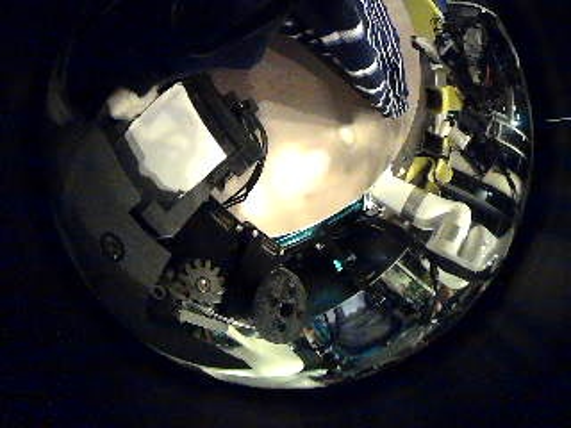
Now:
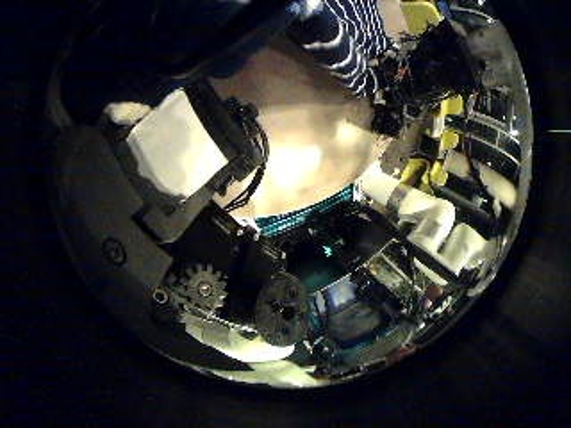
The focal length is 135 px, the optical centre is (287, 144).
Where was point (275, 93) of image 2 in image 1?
[276, 96]
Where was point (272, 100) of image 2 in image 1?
[272, 105]
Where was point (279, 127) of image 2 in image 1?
[282, 137]
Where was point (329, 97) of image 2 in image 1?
[339, 99]
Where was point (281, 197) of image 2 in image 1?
[287, 217]
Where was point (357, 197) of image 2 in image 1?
[368, 206]
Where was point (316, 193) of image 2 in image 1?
[327, 209]
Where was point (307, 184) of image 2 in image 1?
[317, 201]
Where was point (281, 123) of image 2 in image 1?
[284, 133]
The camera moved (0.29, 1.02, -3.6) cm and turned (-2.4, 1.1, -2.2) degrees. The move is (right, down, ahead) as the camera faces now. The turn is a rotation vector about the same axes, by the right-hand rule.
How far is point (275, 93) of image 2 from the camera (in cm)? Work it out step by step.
In image 1: (276, 96)
Lens distortion: small
Corrected for the turn = (276, 96) rotated by (2.4, -1.1, 2.2) degrees = (275, 89)
Parallax in y = 89 − 93 = -4 px, too small to triangulate
Depth ≈ 18.9 cm
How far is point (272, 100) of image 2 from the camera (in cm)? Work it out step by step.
In image 1: (272, 105)
Lens distortion: small
Corrected for the turn = (272, 105) rotated by (2.4, -1.1, 2.2) degrees = (271, 98)
Parallax in y = 98 − 100 = -2 px, too small to triangulate
Depth ≈ 19.0 cm
